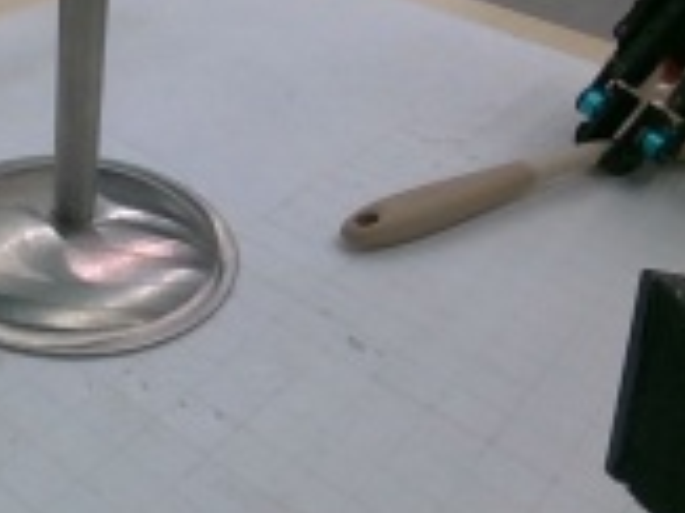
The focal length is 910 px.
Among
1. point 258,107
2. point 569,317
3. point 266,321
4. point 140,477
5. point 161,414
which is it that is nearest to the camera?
point 140,477

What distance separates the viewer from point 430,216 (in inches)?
18.23

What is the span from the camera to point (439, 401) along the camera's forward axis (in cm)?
36.8

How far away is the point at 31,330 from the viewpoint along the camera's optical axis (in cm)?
34.0

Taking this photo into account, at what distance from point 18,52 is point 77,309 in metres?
0.263

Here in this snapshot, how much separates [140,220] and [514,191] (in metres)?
0.200

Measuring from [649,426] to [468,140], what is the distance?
47.5 cm

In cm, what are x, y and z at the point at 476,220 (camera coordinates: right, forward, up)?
(6.5, 49.0, 1.8)

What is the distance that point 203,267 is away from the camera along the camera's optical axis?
1.296 feet

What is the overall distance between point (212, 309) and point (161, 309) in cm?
2.2

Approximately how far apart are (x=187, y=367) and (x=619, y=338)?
19.3 centimetres

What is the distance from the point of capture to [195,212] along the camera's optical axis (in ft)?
1.394

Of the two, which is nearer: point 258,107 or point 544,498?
point 544,498

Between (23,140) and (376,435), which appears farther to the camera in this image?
(23,140)

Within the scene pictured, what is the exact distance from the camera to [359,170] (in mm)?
507

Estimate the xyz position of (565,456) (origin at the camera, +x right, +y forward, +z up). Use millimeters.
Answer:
(78, 360, -73)

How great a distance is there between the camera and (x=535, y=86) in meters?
0.652

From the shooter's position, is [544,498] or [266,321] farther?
[266,321]

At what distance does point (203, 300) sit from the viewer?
0.379 m

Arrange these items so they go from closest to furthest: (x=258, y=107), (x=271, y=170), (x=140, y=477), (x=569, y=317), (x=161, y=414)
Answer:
1. (x=140, y=477)
2. (x=161, y=414)
3. (x=569, y=317)
4. (x=271, y=170)
5. (x=258, y=107)

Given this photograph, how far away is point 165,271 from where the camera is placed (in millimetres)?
385

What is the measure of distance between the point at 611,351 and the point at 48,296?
239 millimetres

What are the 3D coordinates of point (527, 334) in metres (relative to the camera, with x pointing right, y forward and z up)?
(0.075, 0.417, -0.033)
